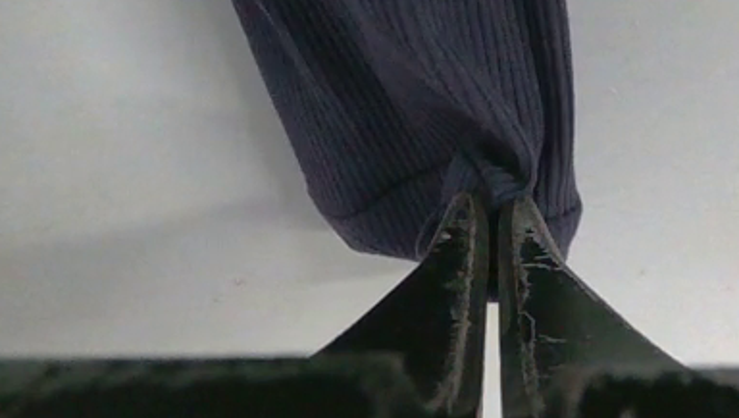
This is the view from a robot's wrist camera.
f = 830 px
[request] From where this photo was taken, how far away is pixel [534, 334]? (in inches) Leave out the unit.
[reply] 3.4
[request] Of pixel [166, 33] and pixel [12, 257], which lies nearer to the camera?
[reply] pixel [166, 33]
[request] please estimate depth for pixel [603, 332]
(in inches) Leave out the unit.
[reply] 3.4
